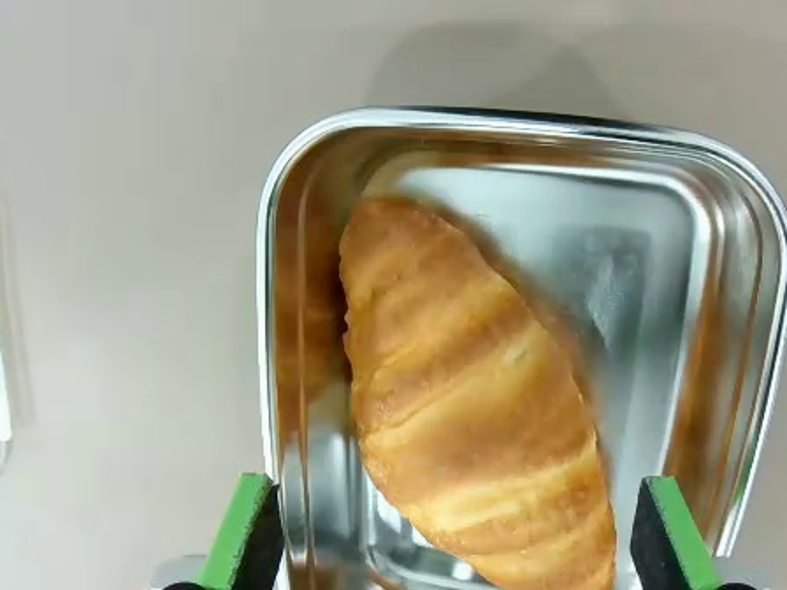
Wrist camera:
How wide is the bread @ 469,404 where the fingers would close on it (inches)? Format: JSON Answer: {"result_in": 2.5}
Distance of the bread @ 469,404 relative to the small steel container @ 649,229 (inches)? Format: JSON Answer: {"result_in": 2.8}
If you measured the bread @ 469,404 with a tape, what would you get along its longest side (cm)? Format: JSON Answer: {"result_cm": 11.5}
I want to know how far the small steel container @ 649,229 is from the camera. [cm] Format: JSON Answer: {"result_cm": 17.9}
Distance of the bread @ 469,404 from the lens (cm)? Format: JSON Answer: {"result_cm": 16.2}
